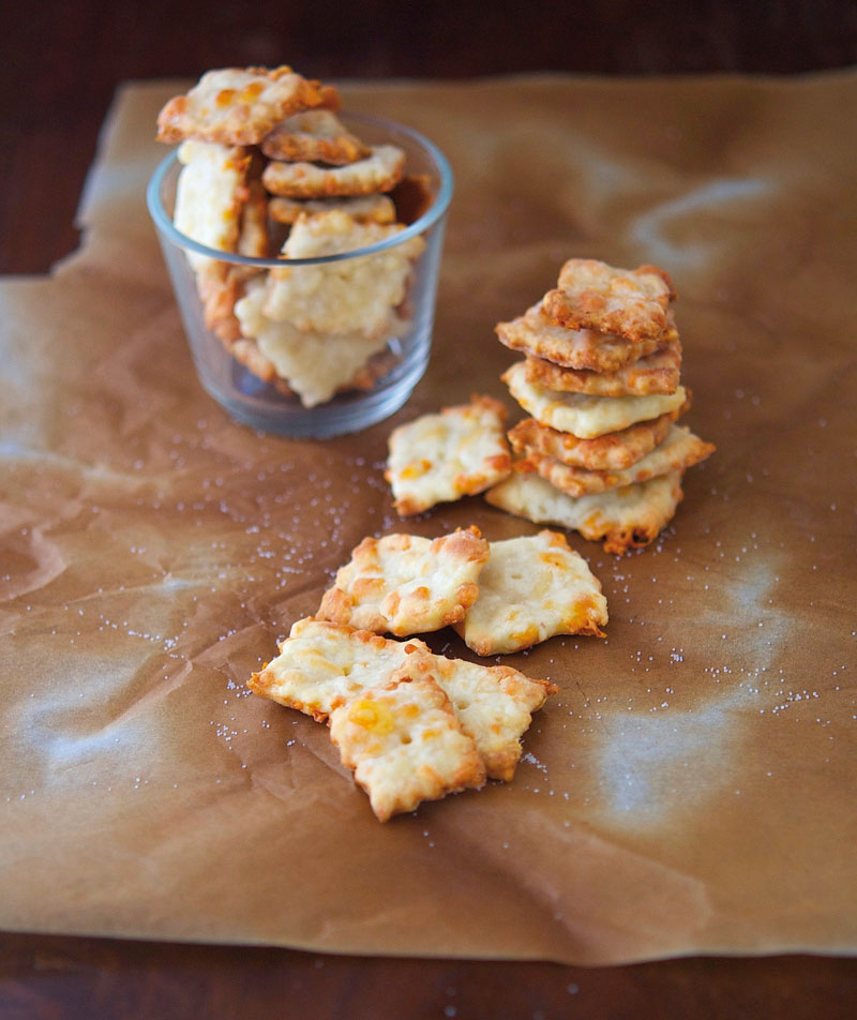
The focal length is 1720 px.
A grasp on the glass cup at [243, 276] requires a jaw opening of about 8.6 cm.
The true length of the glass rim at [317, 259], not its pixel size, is 8.0 cm.
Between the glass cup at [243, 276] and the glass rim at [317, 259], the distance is 2.6 cm.
